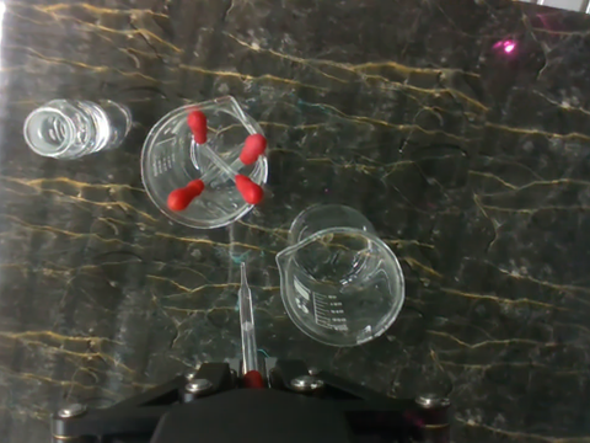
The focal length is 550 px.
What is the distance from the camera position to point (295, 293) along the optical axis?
0.427 metres

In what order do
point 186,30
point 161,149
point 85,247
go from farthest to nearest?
point 85,247, point 186,30, point 161,149

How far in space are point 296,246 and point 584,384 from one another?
28.7cm

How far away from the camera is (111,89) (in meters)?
0.456

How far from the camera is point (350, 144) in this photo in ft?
1.534

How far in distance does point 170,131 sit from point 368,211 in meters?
0.186

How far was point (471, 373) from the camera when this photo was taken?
515mm

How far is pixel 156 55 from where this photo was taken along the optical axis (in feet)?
1.479

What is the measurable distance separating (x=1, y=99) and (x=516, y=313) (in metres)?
0.480

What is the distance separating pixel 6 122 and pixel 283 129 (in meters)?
0.236

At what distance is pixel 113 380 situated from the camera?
515 millimetres

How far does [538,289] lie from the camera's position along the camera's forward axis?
49.7 cm

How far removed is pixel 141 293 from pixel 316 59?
0.255m

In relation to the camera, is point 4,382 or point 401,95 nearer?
point 401,95

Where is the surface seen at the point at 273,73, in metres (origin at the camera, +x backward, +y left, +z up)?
(-0.454, 0.018, 0.122)

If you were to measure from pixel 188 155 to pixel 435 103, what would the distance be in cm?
20.5

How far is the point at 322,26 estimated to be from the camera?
0.447 m

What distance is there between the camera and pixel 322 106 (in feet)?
1.511

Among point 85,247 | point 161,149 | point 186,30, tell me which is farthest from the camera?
point 85,247

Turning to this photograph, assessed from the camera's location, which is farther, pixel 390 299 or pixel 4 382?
pixel 4 382

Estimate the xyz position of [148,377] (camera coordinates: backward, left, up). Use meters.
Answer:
(-0.515, 0.138, -0.146)

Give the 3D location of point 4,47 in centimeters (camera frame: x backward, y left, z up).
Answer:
(-44.7, 24.1, 14.4)

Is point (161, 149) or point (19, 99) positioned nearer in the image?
point (161, 149)
